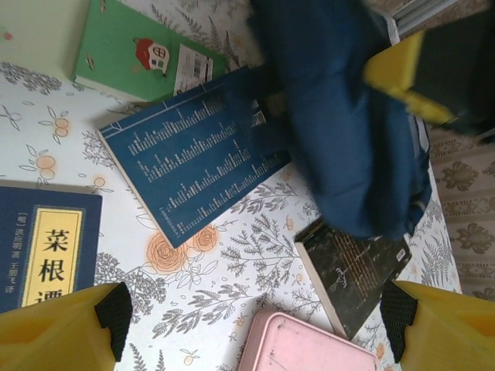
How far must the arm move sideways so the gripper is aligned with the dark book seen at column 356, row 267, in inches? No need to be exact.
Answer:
6 inches right
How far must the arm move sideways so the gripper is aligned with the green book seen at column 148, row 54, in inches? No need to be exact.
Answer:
4 inches left
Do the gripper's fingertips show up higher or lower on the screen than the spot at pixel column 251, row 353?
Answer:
higher
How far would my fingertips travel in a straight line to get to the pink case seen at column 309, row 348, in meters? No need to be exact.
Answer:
0.28 meters
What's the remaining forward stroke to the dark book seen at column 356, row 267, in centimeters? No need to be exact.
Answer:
26 centimeters
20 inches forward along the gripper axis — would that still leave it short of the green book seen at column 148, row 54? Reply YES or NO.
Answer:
NO
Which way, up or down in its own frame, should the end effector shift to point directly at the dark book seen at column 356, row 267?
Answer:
down
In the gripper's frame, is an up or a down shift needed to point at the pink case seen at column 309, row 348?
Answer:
down
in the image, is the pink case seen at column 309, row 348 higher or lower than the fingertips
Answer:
lower
